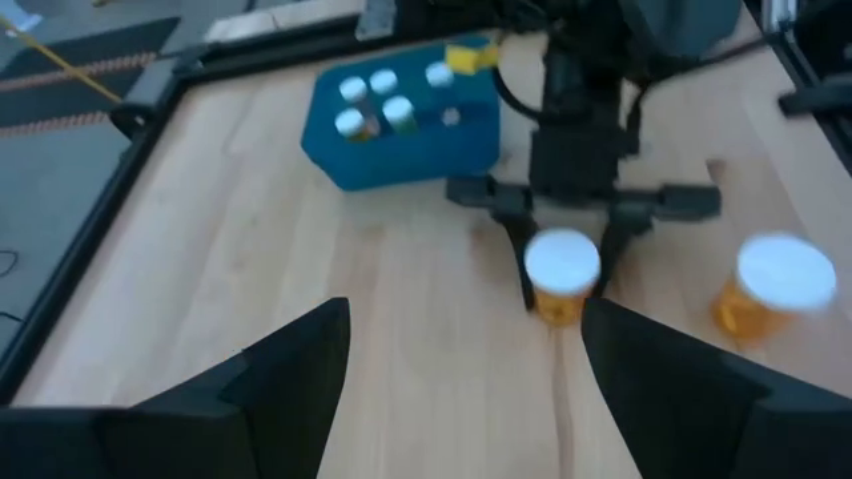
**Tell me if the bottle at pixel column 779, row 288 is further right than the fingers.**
yes

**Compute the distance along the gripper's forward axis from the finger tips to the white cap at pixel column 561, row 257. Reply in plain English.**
The forward offset of the white cap at pixel column 561, row 257 from the gripper's fingertips along the gripper's pointing direction is 6.2 in.

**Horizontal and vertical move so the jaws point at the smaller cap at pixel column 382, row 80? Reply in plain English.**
The in-plane displacement between the gripper axis and the smaller cap at pixel column 382, row 80 amounts to 2.3 in left and 2.4 in up.

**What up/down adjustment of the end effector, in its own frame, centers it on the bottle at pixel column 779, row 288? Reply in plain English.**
For the arm to point straight at the bottle at pixel column 779, row 288, its up/down shift in the gripper's frame is 1.8 in down.

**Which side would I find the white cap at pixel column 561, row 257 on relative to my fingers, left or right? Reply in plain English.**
In the photo, the white cap at pixel column 561, row 257 is found to the right of the gripper.

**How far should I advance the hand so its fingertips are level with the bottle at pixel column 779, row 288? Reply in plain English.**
Measured along the approach axis, the fingertips are short of the bottle at pixel column 779, row 288 by 4.4 in.

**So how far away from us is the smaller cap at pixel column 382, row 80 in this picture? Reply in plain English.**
The smaller cap at pixel column 382, row 80 lies at roughly 16.7 in from the camera.

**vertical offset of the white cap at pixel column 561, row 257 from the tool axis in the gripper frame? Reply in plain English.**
The up/down offset of the white cap at pixel column 561, row 257 from the tool axis, in the end effector's frame, is 1.8 in down.

